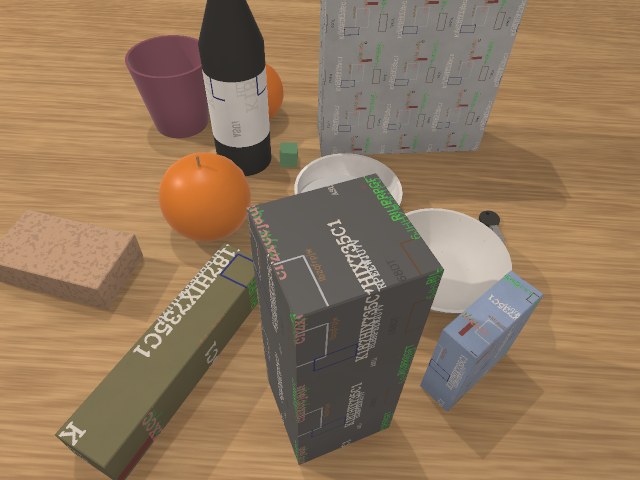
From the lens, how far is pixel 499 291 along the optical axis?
349 mm

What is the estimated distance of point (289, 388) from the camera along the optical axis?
28.5cm

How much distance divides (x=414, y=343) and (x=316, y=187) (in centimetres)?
15.2

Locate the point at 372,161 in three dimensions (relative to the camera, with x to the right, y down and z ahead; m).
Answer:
(0.055, -0.082, 0.527)

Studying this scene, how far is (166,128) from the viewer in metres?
0.575

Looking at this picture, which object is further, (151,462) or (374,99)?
(374,99)

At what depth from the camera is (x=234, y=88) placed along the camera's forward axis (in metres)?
0.464

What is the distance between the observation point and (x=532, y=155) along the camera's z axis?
1.909ft

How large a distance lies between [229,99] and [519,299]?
1.014 feet

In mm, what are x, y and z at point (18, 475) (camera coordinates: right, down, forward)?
(-207, 162, 346)

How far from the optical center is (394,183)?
51.1cm

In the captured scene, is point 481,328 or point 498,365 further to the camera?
point 498,365

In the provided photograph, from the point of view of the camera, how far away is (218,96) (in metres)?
0.474

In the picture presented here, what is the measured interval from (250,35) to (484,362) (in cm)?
33.1

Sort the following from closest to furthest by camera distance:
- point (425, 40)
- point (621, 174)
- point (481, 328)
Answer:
1. point (481, 328)
2. point (425, 40)
3. point (621, 174)

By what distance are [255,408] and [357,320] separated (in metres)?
0.189

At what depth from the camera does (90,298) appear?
16.74 inches
